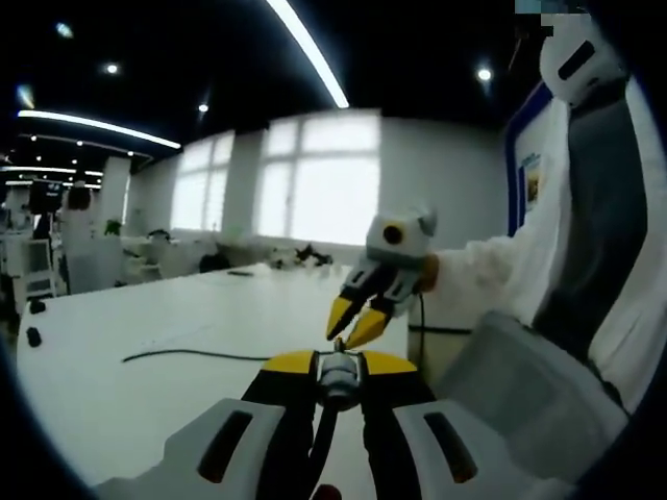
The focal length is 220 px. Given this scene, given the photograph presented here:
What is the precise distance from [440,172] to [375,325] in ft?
8.226

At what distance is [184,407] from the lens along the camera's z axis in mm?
238

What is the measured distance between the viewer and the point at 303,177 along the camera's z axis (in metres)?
2.636

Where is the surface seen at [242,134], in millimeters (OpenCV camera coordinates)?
(-1450, -1795, 2827)

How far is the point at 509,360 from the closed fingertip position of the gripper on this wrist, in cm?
21.8

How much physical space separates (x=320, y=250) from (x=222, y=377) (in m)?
2.307

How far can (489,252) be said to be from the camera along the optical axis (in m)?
0.283

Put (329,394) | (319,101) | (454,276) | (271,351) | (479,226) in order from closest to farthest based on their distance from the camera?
(329,394)
(454,276)
(271,351)
(479,226)
(319,101)

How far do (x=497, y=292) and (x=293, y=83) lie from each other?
10.007 feet

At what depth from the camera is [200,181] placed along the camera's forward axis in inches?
121.52

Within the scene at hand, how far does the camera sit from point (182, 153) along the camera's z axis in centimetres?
319.3

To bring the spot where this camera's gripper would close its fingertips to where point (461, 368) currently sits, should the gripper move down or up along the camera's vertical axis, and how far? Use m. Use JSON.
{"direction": "down", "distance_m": 0.114}

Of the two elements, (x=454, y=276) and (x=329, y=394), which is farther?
(x=454, y=276)

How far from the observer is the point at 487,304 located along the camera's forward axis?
286 mm

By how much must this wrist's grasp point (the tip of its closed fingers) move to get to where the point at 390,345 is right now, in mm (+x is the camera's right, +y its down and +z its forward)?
(155, 219, 482)

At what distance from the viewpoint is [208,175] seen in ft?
9.945

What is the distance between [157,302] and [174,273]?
194.4 centimetres

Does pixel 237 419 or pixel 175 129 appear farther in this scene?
pixel 175 129

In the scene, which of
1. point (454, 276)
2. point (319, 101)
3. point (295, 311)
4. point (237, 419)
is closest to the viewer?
point (237, 419)

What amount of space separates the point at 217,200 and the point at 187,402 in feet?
10.982

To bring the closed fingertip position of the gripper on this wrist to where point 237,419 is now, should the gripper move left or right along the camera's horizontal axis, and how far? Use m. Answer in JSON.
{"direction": "left", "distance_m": 0.035}

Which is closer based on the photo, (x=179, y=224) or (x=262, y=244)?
(x=262, y=244)

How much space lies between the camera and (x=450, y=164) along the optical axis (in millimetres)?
2166

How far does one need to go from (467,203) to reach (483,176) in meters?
0.415

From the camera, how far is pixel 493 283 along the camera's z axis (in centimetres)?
27.8

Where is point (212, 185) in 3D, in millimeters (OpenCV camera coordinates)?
(-1997, -1052, 3022)

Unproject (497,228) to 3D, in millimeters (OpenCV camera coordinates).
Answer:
(1882, -268, 2068)
